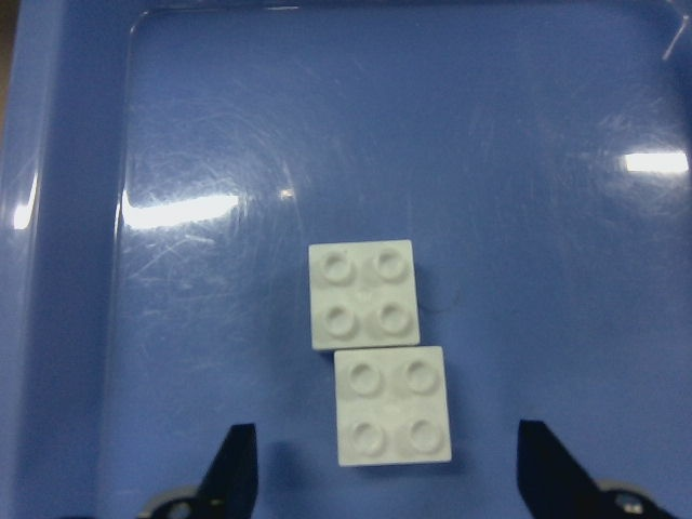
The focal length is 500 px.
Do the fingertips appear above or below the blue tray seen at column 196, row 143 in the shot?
Below
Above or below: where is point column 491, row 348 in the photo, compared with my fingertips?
Above
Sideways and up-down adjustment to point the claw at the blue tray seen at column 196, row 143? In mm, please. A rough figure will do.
Left by 67 mm, then up by 99 mm
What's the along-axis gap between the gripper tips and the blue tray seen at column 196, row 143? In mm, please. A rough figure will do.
30 mm
